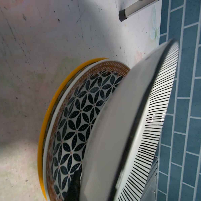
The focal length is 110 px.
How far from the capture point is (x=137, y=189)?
14.4 centimetres

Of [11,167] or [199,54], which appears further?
[199,54]

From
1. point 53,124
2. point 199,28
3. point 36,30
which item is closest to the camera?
point 53,124

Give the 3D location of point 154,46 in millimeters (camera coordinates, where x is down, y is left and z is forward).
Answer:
(-154, -160, 384)

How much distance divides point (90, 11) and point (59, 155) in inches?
7.46

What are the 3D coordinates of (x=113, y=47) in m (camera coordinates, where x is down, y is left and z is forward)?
(-0.092, -0.021, 0.222)

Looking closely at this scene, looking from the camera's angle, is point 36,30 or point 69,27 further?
point 69,27

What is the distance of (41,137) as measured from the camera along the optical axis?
9.1cm

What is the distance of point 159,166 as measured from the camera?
0.539 m

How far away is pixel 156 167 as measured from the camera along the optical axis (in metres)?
0.529

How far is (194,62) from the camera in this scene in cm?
41.6

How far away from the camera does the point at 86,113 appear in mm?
159

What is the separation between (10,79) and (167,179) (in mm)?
668

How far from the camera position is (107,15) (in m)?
0.201

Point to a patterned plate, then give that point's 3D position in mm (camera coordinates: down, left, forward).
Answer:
[76,121], at (27, 33, 146)

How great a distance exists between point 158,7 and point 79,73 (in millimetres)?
398

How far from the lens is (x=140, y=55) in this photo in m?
0.313

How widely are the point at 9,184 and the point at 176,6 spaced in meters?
0.592
